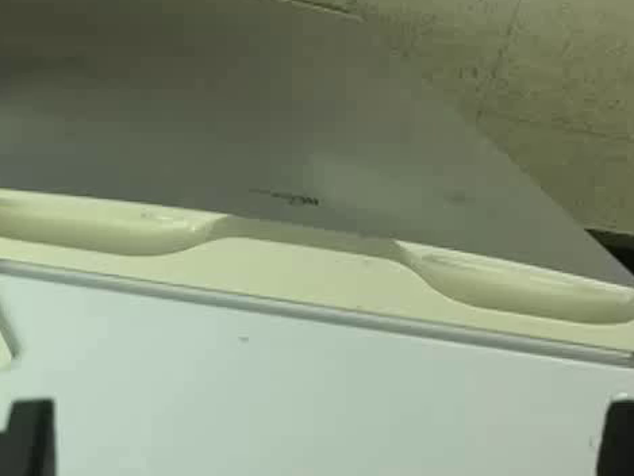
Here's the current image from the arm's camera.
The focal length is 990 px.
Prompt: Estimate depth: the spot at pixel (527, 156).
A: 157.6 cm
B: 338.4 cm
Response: A

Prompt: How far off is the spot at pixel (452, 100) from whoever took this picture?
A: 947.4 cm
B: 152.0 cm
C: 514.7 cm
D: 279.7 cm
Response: B

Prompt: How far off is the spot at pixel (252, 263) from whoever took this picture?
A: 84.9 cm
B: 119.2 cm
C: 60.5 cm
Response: C

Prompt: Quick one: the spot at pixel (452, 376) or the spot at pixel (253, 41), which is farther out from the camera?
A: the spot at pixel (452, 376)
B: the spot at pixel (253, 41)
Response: B

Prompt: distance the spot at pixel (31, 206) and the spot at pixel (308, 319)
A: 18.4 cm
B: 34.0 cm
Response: A

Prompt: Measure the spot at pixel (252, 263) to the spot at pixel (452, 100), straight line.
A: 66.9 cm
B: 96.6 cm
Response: B

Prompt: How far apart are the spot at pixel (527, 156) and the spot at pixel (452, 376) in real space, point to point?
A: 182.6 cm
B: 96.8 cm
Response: B

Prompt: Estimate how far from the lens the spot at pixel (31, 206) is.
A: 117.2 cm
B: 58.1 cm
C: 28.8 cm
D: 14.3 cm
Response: B

